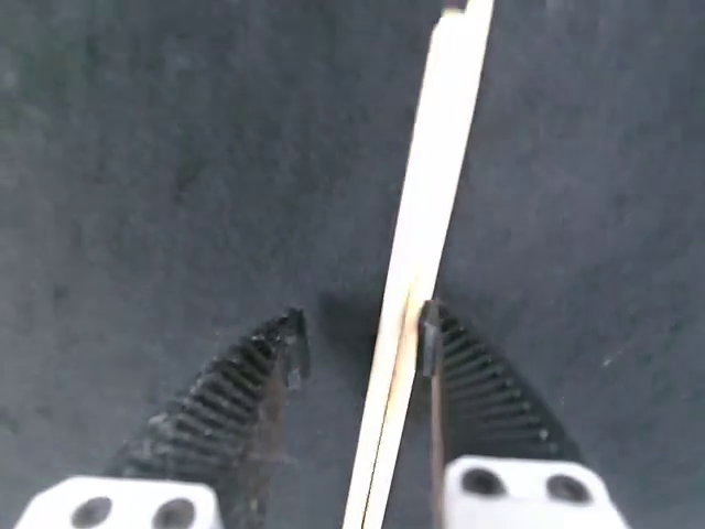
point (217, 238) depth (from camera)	12.3 cm
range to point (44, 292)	12.9 cm
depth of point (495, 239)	12.6 cm
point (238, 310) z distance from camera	13.2 cm
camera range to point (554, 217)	12.4 cm
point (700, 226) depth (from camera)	12.5 cm
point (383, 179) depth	11.8 cm
